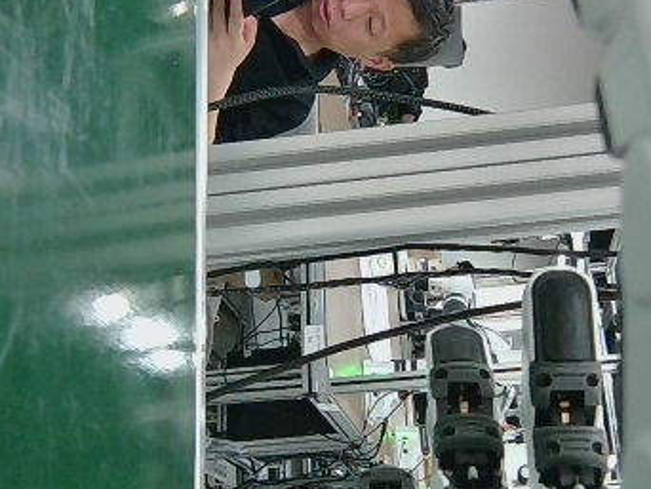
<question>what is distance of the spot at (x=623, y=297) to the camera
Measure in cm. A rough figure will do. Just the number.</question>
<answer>8</answer>
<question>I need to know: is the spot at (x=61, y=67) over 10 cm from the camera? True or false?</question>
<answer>True</answer>
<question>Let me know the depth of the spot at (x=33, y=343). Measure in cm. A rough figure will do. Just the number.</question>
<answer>19</answer>
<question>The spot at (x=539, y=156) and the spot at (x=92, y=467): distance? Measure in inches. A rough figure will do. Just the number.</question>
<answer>12</answer>
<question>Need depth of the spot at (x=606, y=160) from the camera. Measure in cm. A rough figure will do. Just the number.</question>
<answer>45</answer>
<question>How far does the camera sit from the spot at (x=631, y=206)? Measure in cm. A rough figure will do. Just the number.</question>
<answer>8</answer>
